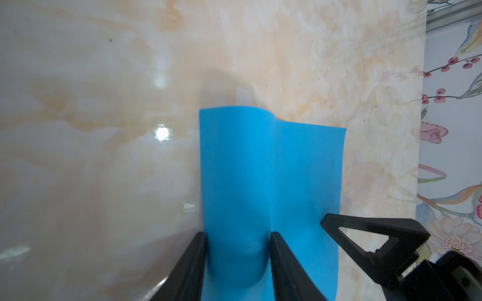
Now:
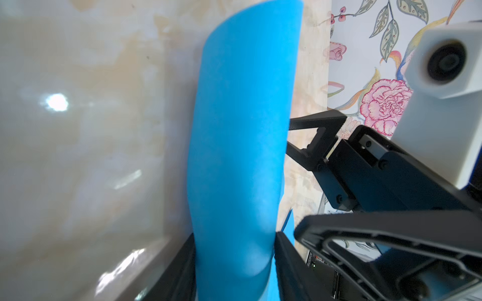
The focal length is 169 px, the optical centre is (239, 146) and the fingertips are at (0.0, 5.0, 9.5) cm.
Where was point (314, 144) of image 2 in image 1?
[385, 252]
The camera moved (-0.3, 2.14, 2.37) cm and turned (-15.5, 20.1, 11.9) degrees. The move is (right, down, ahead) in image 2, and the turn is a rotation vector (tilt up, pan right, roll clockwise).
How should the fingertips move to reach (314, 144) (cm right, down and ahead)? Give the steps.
Match in image 1: (385, 252)
Lens distortion: small, but non-square pixels can throw off triangulation
Depth by eye ~ 17.3 cm
Right of the camera ~ 7.8 cm
Down from the camera ~ -0.3 cm
Offset = (right, down, depth) - fingertips = (7.8, -0.3, 17.3) - (0.0, 5.0, 9.5) = (7.8, -5.3, 7.8) cm
If I closed now, would that point be between the fingertips? no
